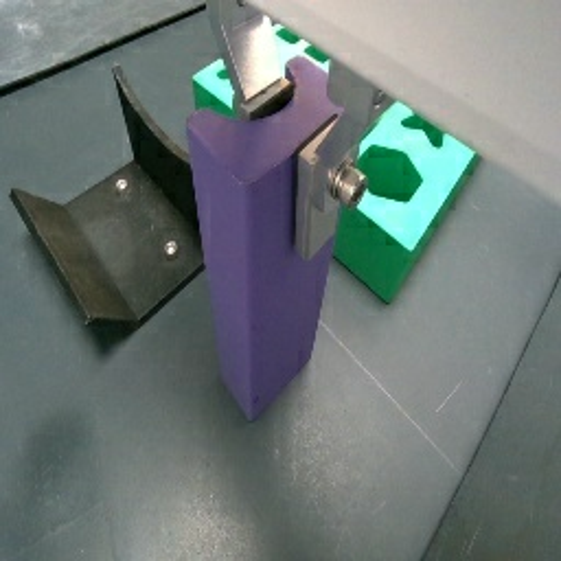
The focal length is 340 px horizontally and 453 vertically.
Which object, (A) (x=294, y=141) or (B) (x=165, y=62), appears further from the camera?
(B) (x=165, y=62)

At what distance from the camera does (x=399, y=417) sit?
0.23 metres

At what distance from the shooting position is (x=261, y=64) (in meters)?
0.14

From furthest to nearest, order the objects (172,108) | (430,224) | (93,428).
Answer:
(172,108), (430,224), (93,428)

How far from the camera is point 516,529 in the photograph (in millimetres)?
172

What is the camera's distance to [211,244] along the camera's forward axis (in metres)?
0.16

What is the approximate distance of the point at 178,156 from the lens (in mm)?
249

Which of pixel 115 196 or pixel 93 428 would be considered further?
pixel 115 196

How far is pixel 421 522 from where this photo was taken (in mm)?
200

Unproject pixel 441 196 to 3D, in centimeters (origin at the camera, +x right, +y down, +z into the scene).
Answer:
(12.7, -4.8, 25.7)

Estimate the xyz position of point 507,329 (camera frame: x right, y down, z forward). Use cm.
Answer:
(18.3, 2.9, 26.5)

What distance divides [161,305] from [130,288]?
0.03m

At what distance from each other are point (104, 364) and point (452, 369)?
0.25 m

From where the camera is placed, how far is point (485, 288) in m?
0.28

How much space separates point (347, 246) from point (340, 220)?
0.02 metres

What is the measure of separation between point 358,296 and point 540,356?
0.13m

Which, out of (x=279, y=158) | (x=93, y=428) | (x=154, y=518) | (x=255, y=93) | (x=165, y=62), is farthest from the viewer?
(x=165, y=62)

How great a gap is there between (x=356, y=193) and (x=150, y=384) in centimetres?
17.5

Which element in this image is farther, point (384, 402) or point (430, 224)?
point (430, 224)

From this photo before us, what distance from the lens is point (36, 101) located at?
36.8 cm

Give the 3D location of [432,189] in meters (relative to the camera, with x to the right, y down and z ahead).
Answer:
(0.122, -0.052, 0.260)

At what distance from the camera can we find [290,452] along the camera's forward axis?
21.6cm

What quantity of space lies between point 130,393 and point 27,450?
0.06 meters
